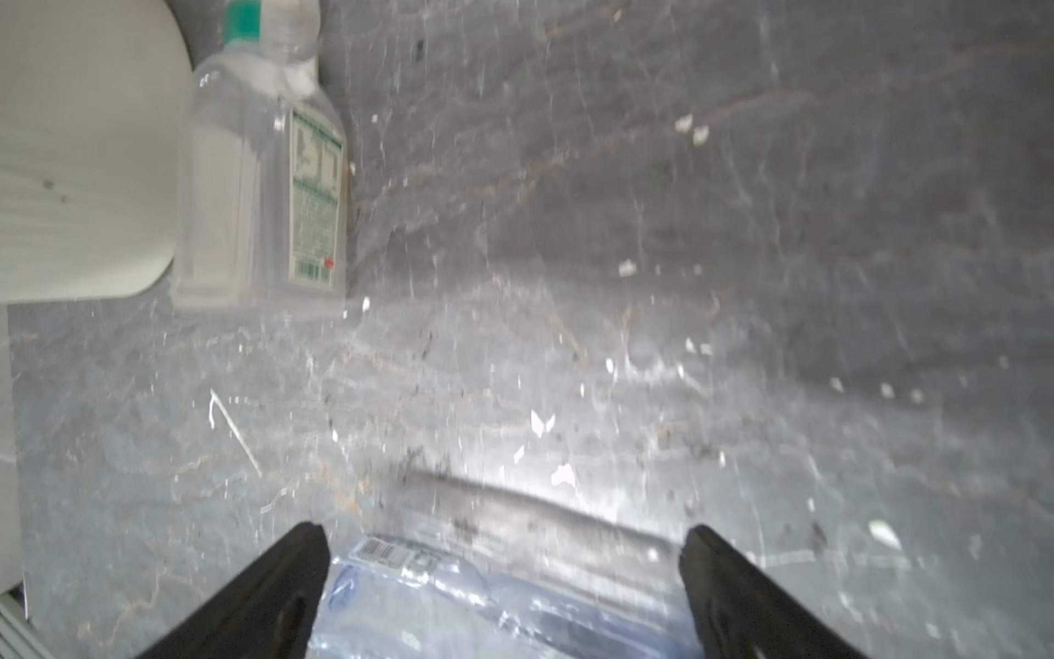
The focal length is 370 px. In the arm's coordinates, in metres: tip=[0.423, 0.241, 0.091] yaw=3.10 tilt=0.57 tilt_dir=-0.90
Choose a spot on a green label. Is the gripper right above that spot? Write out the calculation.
Green label: at (315, 204)
Spot straight below the gripper: (567, 441)
Gap right in the picture ≈ -0.112 m
Gap up in the picture ≈ 0.102 m
Picture right, in the arm's axes = (cos(yaw), sin(yaw)) = (cos(3.10), sin(3.10)) = (-0.999, 0.042)
Picture up, in the arm's axes = (-sin(yaw), cos(yaw)) = (-0.042, -0.999)
Move = gap right * picture right + gap up * picture up = -0.112 * (-0.999, 0.042) + 0.102 * (-0.042, -0.999) = (0.108, -0.107) m
Goal = tip + move = (0.423, 0.241) + (0.108, -0.107) = (0.531, 0.134) m
Length of the move = sqrt(0.108^2 + (-0.107)^2) = 0.152 m
Lined up (within 0.02 m)? 0.152 >= 0.02, so no
